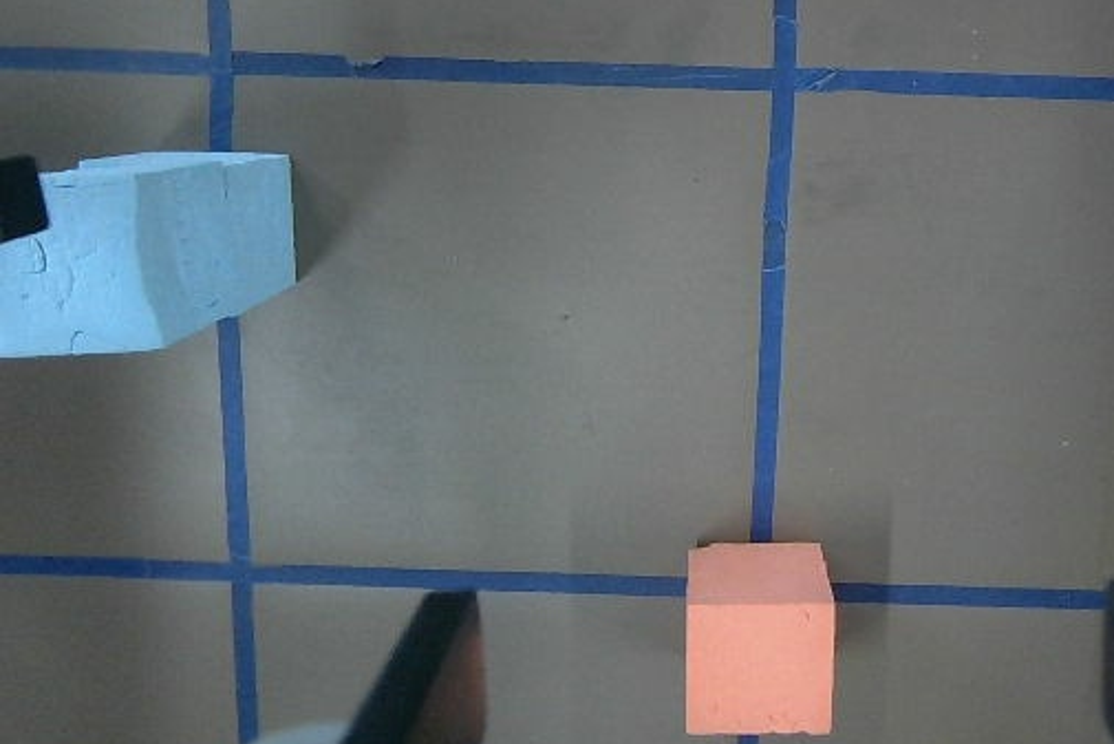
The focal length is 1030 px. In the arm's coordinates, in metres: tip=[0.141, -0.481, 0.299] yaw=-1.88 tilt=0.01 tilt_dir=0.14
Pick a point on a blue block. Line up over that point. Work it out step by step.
Blue block: at (159, 248)
Going straight down, the gripper lands at: (742, 299)
Error right in the picture ~ -0.201 m
Error up in the picture ~ 0.040 m
Picture right, in the arm's axes = (cos(yaw), sin(yaw)) = (cos(-1.88), sin(-1.88)) = (-0.304, -0.953)
Picture up, in the arm's axes = (-sin(yaw), cos(yaw)) = (0.953, -0.304)
Move = error right * picture right + error up * picture up = -0.201 * (-0.304, -0.953) + 0.040 * (0.953, -0.304) = (0.099, 0.179) m
New position = tip + move = (0.141, -0.481) + (0.099, 0.179) = (0.240, -0.302) m
Length of the move = sqrt(0.099**2 + 0.179**2) = 0.205 m
Lined up before moving (within 0.02 m)? 0.205 >= 0.02, so no
